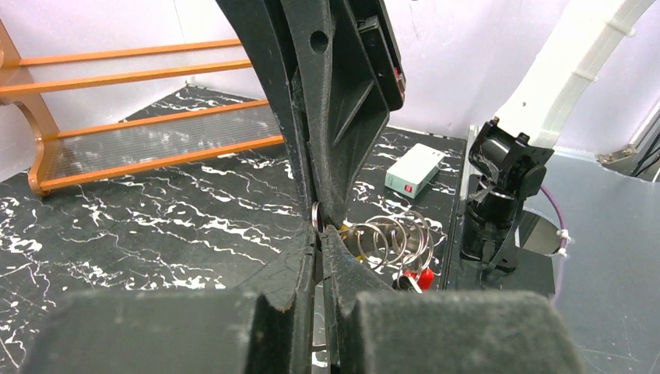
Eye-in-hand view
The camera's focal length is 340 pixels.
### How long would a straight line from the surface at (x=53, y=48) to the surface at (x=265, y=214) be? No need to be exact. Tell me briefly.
~50 cm

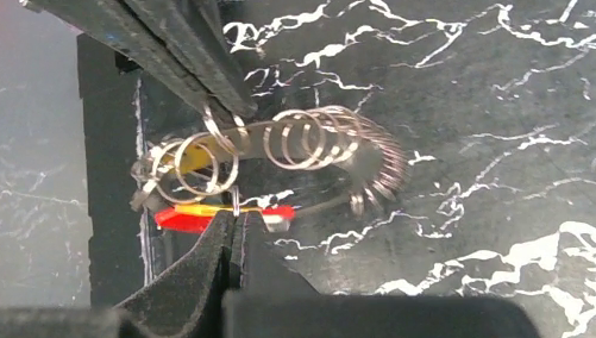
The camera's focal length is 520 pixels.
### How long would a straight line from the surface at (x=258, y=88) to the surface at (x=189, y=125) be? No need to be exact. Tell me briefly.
~6 cm

